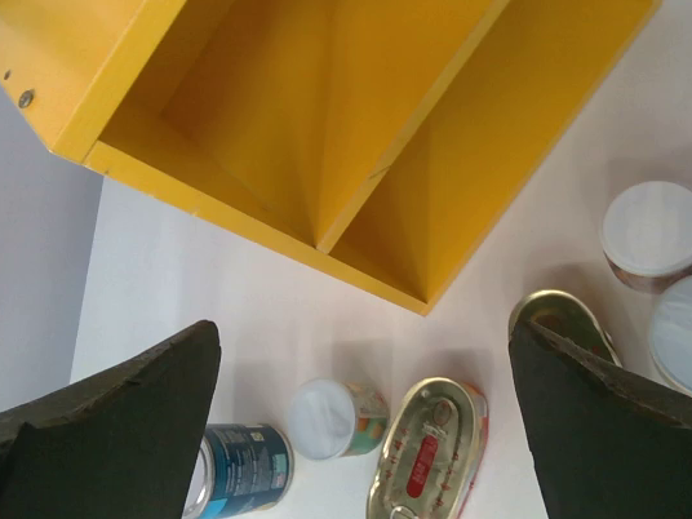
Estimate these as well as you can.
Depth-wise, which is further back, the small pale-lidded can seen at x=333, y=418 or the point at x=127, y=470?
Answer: the small pale-lidded can seen at x=333, y=418
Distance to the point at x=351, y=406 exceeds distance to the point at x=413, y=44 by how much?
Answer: 0.090 metres
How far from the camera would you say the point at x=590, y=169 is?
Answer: 0.423 metres
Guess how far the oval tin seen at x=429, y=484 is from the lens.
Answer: 0.386 metres
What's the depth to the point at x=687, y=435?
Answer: 0.067 metres
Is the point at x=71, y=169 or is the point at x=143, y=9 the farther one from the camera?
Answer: the point at x=71, y=169
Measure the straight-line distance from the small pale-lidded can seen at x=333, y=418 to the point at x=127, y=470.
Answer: 0.335 metres
